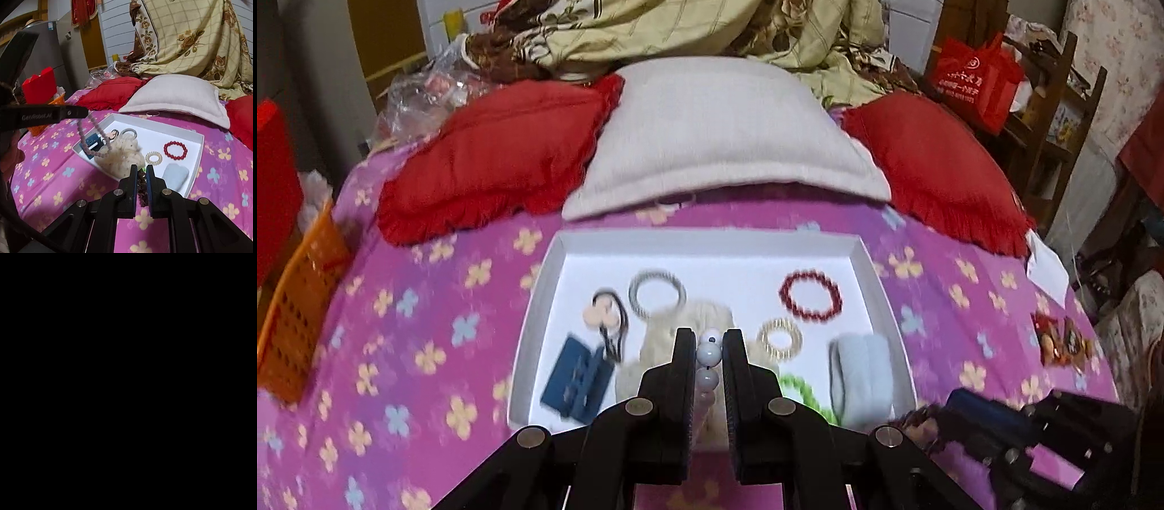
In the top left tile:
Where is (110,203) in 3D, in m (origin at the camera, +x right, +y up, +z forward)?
(-0.011, -0.045, 0.061)

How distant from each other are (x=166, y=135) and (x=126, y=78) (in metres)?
0.430

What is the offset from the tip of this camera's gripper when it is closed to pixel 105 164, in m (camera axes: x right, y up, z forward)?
(-0.066, -0.042, 0.150)

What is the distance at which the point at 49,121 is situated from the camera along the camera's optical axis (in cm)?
9.7

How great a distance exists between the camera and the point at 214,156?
0.252m

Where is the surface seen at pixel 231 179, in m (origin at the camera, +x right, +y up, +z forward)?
(0.249, -0.122, 0.182)

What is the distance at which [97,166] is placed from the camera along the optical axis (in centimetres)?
27.4

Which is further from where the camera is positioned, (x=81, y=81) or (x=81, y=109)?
(x=81, y=81)

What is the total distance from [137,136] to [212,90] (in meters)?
0.381

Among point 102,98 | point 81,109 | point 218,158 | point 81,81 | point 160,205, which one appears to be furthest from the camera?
point 81,81

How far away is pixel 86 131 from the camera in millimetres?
465

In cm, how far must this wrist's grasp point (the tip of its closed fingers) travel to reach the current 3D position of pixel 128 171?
13.3

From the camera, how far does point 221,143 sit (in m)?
0.277

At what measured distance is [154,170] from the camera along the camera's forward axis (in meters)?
0.266

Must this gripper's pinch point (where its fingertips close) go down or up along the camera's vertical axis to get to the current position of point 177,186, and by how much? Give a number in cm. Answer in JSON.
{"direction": "down", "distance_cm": 6.1}

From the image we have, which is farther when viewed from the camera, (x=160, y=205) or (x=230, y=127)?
(x=230, y=127)

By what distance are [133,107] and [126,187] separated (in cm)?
41.7

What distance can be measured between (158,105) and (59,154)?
0.403m

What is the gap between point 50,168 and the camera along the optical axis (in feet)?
1.098

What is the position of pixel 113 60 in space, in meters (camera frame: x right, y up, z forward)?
(-0.150, 0.715, 1.147)

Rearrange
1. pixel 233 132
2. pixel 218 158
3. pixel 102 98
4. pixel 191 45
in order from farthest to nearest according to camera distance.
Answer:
pixel 191 45
pixel 102 98
pixel 233 132
pixel 218 158

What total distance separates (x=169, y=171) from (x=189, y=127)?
0.215m

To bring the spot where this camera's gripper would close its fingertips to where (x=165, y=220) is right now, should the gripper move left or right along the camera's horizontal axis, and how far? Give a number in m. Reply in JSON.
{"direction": "right", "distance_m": 0.055}

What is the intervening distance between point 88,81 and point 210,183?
1.214 m

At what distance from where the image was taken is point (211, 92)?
1.241 feet

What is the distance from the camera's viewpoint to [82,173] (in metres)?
0.300
